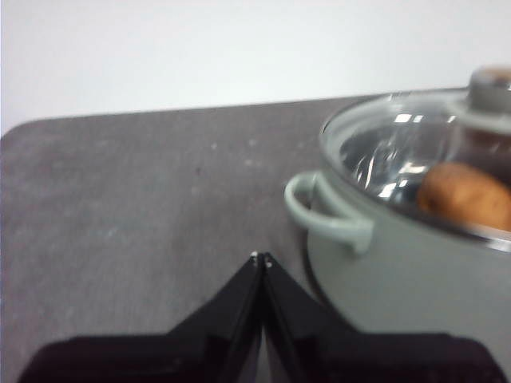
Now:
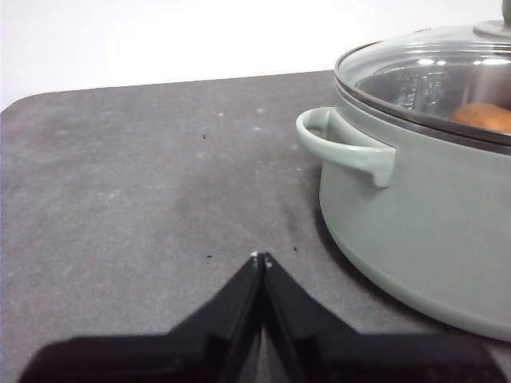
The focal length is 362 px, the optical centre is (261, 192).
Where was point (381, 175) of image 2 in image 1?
[360, 245]
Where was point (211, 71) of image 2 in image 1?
[205, 99]
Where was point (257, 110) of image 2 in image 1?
[249, 142]
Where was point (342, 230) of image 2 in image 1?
[327, 281]
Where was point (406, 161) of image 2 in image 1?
[381, 235]
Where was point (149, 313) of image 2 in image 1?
hidden
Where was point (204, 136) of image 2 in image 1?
[198, 170]
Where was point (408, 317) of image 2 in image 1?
hidden
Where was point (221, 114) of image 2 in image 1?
[214, 146]
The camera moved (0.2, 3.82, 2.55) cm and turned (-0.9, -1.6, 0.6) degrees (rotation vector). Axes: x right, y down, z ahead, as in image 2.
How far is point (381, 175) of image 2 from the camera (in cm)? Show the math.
In image 1: (360, 245)
Lens distortion: small
Without the rotation = (360, 245) rotated by (0.9, 1.6, -0.6) degrees = (371, 239)
Parallax in y = 239 - 175 = 64 px
Pixels from centre = 239 - 192 = 47 px
Depth = (focal length · move down - pixels from centre · move ahead) / parallax = (362 · 3.82 - 47 · 2.55) / 64 = (1382.84 - 119.85) / 64 = 1262.99 / 64 = 19.7 cm
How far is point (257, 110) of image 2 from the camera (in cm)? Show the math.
In image 1: (249, 142)
Lens distortion: small
Without the rotation = (249, 142) rotated by (0.9, 1.6, -0.6) degrees = (259, 136)
Parallax in y = 136 - 110 = 26 px
Pixels from centre = 136 - 192 = -56 px
Depth = (focal length · move down - pixels from centre · move ahead) / parallax = (362 · 3.82 - (-56) · 2.55) / 26 = (1382.84 - (-142.8)) / 26 = 1525.64 / 26 = 58.7 cm
